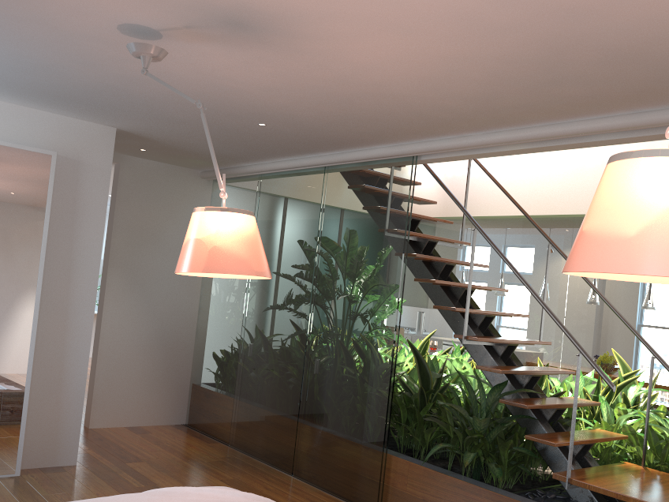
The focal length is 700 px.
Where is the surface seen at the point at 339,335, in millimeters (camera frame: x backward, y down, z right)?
(-4831, 587, 36)

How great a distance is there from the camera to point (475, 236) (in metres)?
4.30

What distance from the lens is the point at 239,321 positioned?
5.95 m

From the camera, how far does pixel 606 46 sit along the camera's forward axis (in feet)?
8.16

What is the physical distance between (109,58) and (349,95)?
3.76 ft

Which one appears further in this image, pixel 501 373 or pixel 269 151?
pixel 269 151

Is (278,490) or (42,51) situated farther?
(278,490)

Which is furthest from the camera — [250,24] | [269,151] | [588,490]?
[269,151]

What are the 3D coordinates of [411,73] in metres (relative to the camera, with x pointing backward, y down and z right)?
(-3.04, -0.77, 0.33)

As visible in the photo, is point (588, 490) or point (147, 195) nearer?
point (588, 490)

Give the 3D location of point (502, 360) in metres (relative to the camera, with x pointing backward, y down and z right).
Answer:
(-4.44, 0.70, 1.07)

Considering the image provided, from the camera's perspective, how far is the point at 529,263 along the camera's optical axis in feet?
21.7

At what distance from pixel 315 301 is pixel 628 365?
2722 millimetres

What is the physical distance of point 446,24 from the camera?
8.04ft

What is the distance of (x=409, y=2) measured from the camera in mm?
2311

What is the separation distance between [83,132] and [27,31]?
5.91 ft

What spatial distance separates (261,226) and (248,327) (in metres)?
0.84

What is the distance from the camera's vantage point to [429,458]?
14.9ft

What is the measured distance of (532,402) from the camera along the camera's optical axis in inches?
159

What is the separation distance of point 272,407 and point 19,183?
2390 millimetres

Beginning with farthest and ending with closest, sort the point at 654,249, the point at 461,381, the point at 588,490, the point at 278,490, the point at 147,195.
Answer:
the point at 147,195, the point at 461,381, the point at 278,490, the point at 588,490, the point at 654,249

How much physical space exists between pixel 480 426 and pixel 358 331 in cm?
108

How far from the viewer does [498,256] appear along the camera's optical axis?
273 inches
